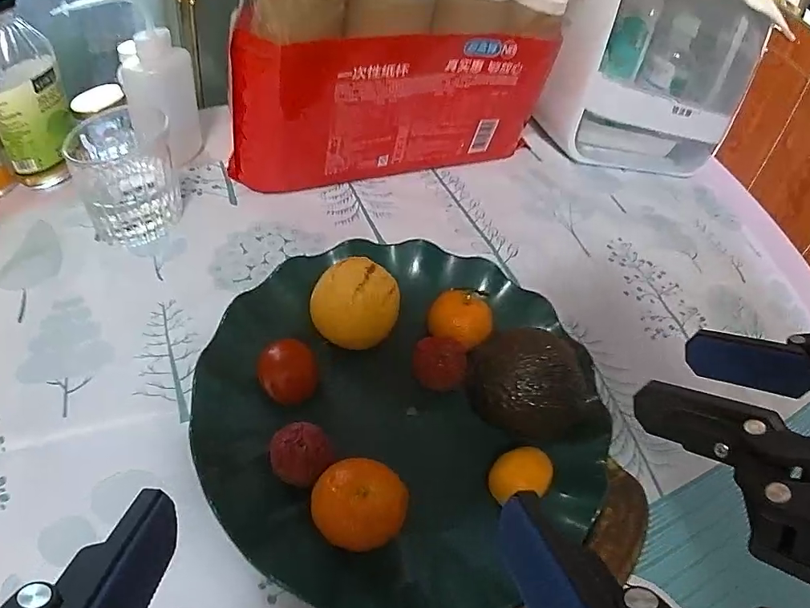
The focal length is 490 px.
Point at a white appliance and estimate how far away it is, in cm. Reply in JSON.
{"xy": [662, 46], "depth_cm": 33.1}
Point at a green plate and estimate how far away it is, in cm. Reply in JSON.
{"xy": [439, 575], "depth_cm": 22.8}
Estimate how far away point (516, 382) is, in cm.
24.3
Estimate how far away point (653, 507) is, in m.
0.259
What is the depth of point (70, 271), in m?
0.338
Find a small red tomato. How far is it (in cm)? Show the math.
Location: (288, 365)
Edge pixels: (273, 343), (302, 401)
Size in pixels = sqrt((302 - 273)^2 + (401 - 343)^2) = 65 px
Real size: about 3.6 cm
Distance from the camera = focal length * real size / size in pixels = 490 * 3.6 / 65 = 27.1 cm
